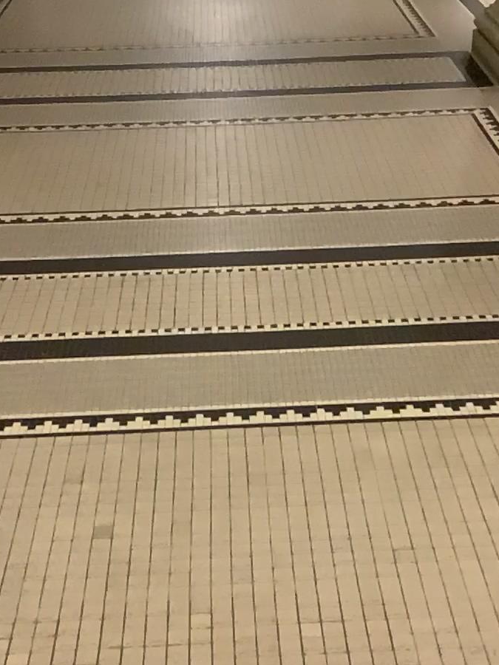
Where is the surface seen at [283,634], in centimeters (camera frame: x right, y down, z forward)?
(7, 60, 237)

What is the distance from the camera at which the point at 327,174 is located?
4.69m

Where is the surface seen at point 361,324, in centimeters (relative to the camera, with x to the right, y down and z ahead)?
(34, -3, 357)

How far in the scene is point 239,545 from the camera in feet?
8.67

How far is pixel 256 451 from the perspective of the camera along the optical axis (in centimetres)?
298

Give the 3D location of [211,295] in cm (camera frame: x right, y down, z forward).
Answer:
(-12, -12, 379)

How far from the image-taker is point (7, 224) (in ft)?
14.4

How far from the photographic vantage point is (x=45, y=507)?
2.80 m

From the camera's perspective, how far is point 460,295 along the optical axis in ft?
12.2

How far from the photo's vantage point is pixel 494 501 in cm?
275

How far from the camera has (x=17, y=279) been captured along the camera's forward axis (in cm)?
396

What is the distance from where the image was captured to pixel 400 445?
298 centimetres
